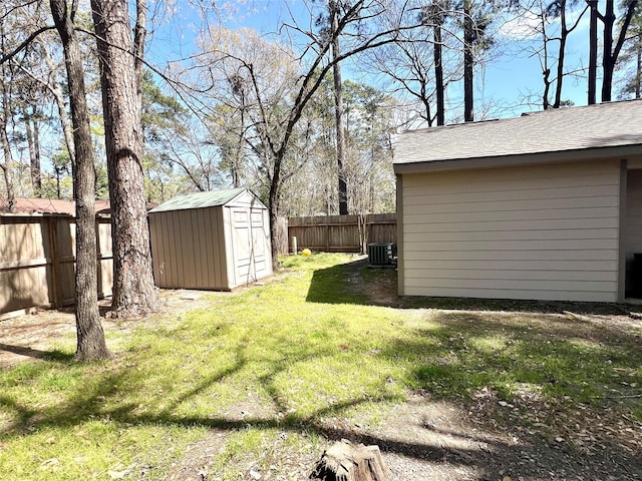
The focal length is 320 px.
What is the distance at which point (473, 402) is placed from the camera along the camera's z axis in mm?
2439

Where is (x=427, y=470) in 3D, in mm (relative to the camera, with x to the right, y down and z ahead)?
(596, 1284, 1781)

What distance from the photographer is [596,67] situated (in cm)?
1198

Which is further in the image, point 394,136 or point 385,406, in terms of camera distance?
point 394,136

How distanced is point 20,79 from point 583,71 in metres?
18.1

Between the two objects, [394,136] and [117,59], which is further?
[394,136]

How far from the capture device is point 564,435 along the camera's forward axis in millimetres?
2043

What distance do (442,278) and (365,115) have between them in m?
14.7

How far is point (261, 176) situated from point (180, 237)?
10.9 meters

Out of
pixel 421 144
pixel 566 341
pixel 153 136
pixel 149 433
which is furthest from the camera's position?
pixel 153 136

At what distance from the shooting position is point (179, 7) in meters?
4.08

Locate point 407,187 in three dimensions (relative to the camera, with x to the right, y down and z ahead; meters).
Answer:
(1.53, -0.93, 5.62)

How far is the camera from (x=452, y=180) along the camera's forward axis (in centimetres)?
540

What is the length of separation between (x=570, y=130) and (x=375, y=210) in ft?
40.8

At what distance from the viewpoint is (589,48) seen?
1214cm

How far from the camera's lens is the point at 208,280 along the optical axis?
694 centimetres

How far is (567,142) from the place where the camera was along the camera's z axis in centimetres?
484

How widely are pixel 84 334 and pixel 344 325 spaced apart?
2838 millimetres

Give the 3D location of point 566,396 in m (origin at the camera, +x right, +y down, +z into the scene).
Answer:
(1.89, 1.20, 2.47)

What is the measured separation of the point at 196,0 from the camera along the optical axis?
3.92 m

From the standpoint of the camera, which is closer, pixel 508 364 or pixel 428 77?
pixel 508 364

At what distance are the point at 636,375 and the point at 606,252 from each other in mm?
2768

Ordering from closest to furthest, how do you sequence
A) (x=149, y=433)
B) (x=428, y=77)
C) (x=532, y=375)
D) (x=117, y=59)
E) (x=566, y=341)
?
(x=149, y=433) < (x=532, y=375) < (x=566, y=341) < (x=117, y=59) < (x=428, y=77)
